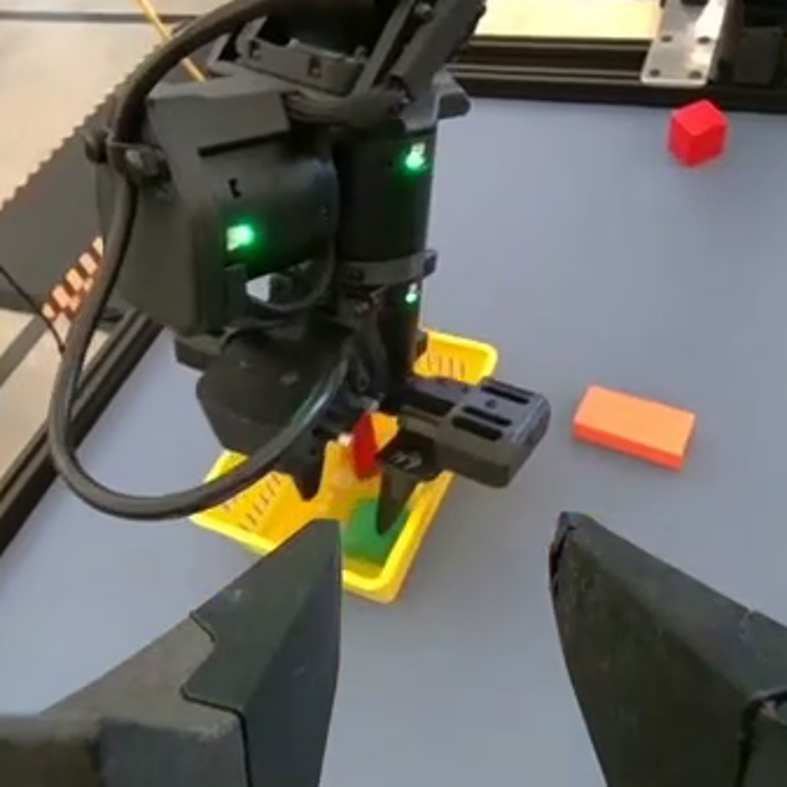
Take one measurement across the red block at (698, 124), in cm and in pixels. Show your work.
Physical size ~ 4.6 cm
Edges: (698, 101), (698, 164)
Size in pixels = 164 - 101 = 63 px
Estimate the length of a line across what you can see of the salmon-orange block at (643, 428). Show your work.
Physical size ~ 6.3 cm
Edges: (578, 408), (687, 442)
Size in pixels = sqrt((687 - 578)**2 + (442 - 408)**2) = 114 px
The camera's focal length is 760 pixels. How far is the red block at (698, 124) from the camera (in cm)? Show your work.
Distance from the camera = focal length * physical size / size in pixels = 760 * 4.6 / 63 = 55.5 cm
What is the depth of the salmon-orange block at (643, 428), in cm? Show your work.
Distance from the camera = focal length * physical size / size in pixels = 760 * 6.3 / 114 = 42.0 cm
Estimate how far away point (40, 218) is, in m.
2.234
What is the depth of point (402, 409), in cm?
35.1
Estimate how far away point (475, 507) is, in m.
0.433
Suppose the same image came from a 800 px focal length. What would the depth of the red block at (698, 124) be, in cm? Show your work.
Distance from the camera = focal length * physical size / size in pixels = 800 * 4.6 / 63 = 58.4 cm
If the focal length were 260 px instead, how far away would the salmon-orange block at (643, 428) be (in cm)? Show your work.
Distance from the camera = focal length * physical size / size in pixels = 260 * 6.3 / 114 = 14.4 cm
